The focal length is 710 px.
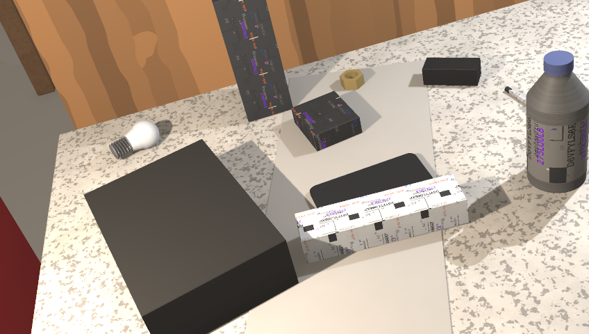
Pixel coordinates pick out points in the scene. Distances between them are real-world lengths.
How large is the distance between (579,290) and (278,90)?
20.30 inches

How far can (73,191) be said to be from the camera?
40.37 inches

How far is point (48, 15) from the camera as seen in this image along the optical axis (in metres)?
1.19

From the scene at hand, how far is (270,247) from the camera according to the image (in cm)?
74.7

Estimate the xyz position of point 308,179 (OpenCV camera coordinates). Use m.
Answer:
(0.018, 0.017, 0.932)

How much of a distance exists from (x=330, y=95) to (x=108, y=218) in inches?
14.51

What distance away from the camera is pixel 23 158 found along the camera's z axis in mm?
2485

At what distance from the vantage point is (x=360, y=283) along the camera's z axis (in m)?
0.77

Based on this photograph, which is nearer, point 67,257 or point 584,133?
point 584,133

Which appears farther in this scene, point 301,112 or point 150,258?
point 301,112

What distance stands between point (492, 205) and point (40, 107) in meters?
2.30

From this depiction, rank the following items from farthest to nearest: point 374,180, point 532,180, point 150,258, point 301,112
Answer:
point 301,112 > point 374,180 > point 532,180 > point 150,258

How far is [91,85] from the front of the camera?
1272 millimetres

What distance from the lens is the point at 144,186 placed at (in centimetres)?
87.9

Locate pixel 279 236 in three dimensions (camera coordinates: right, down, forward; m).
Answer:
(-0.016, 0.074, 0.756)

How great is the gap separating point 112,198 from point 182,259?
16.4cm

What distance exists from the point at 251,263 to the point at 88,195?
0.873 feet

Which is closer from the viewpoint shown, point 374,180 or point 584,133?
point 584,133

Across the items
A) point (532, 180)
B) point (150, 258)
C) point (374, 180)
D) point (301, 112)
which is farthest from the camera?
point (301, 112)

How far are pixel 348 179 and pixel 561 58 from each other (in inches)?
11.57

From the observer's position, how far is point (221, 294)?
0.74m

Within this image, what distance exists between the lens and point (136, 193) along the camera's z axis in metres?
0.87

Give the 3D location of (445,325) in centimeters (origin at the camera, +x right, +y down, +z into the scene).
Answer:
(15.0, 15.8, 70.6)
